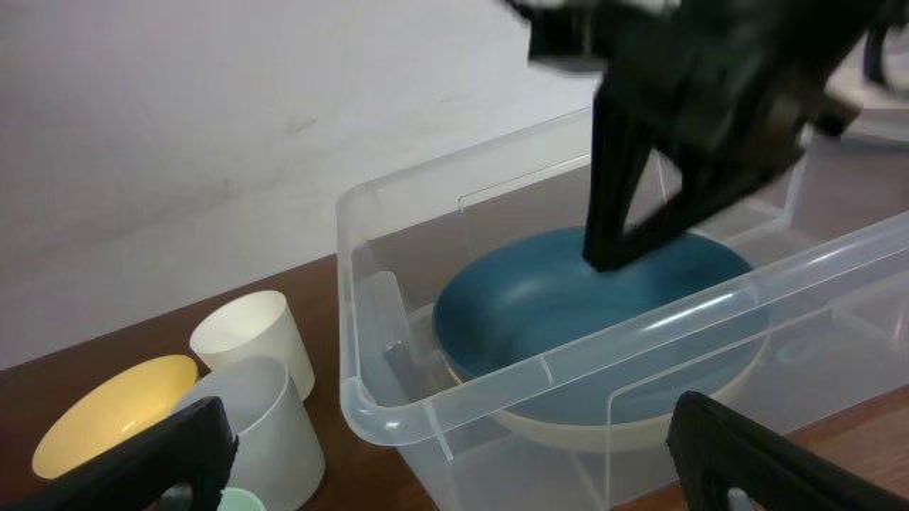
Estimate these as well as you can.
* **the container at (423, 219) along-axis distance ahead of gripper:** 306 mm
* **left or right from the gripper to the container at (423, 219):** Left
